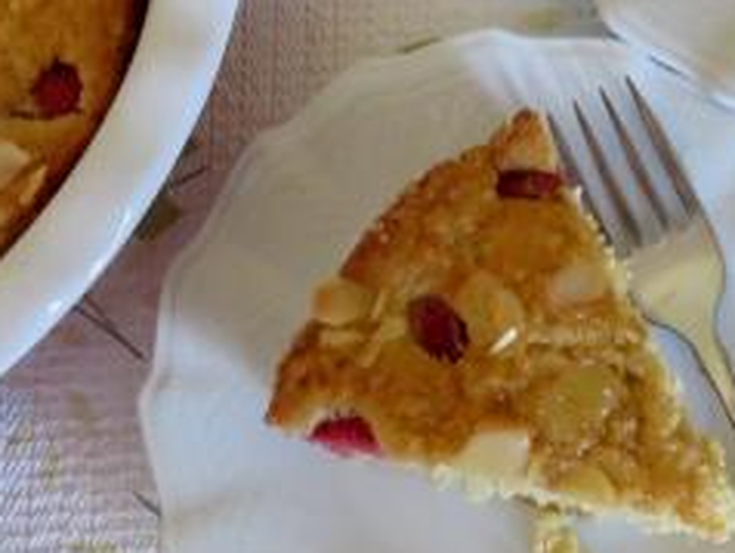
Tell me how long the slice of cake on plate at 504,353 is, end to end. Round it.
11 cm

What does the slice of cake on plate at 504,353 measure across? Round it.
7 cm

depth from camera for the slice of cake on plate at 504,353
Round it.
52 cm

